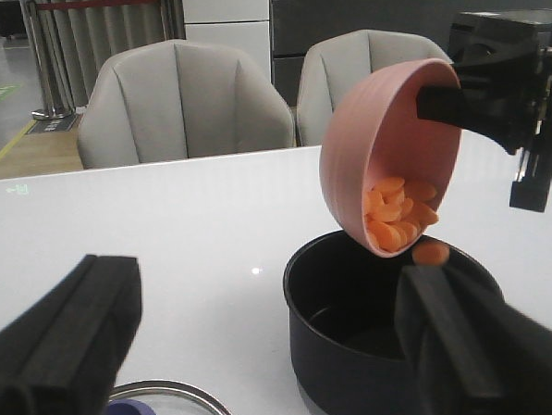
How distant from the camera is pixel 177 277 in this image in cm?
52.7

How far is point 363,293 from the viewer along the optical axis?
1.524 ft

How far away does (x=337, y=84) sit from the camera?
111.6 centimetres

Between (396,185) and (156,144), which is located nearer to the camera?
(396,185)

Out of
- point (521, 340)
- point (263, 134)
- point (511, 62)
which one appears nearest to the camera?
point (521, 340)

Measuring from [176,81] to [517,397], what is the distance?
1063mm

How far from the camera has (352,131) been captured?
28.0 centimetres

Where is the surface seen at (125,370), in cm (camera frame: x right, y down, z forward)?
(-13.3, 14.3, 41.2)

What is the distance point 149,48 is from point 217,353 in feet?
2.691

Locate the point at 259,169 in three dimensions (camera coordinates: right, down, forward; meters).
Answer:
(-0.029, -0.066, 0.793)

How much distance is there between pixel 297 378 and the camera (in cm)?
39.7

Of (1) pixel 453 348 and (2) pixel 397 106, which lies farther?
(2) pixel 397 106

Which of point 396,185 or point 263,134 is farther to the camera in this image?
point 263,134

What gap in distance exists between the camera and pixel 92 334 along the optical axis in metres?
0.078

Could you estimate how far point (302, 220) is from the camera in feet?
2.083

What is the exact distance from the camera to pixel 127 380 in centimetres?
40.3

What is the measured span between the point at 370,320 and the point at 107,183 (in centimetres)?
49.8

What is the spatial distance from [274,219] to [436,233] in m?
0.217

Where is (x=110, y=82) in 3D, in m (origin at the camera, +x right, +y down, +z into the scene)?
(-0.356, -0.268, 0.974)

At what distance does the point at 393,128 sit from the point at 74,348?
12.61 inches

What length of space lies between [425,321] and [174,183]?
68.9cm

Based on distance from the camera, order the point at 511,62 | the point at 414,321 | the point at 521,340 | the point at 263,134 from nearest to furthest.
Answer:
the point at 521,340 → the point at 414,321 → the point at 511,62 → the point at 263,134

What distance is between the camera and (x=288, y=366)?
40.9 cm
